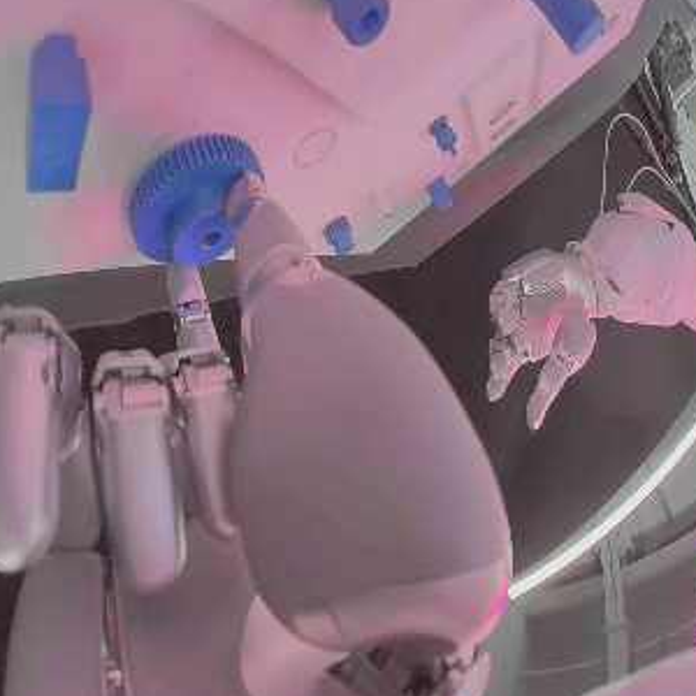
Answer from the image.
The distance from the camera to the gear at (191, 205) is 10.5 cm.
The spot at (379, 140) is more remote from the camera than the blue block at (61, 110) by 13.9 cm.
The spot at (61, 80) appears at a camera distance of 3.5 cm.
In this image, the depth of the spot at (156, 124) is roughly 8.0 cm.
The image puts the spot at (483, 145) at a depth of 25.7 cm.
